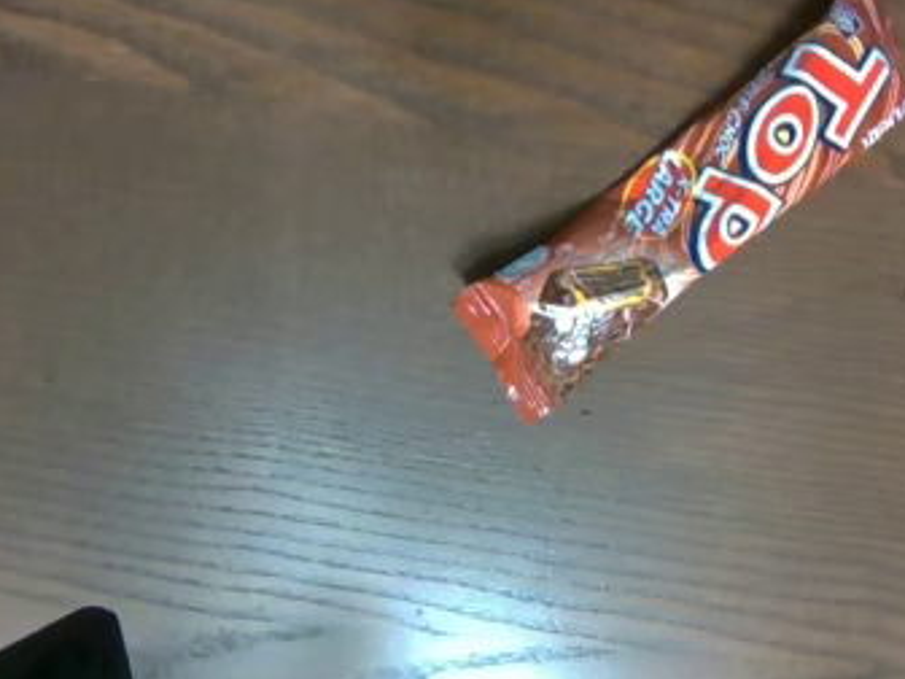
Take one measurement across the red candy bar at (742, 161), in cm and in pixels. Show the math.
Real size ~ 16.9 cm
Opposite edges: (493, 363), (893, 40)
Size in the image = sqrt((893 - 493)**2 + (363 - 40)**2) = 514 px
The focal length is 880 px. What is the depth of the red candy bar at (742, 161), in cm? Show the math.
Distance from the camera = focal length * real size / size in the image = 880 * 16.9 / 514 = 28.9 cm
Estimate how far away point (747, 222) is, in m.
0.28
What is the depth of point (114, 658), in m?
0.10
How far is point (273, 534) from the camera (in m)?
0.31
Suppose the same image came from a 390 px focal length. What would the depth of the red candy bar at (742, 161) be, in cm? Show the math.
Distance from the camera = focal length * real size / size in the image = 390 * 16.9 / 514 = 12.8 cm
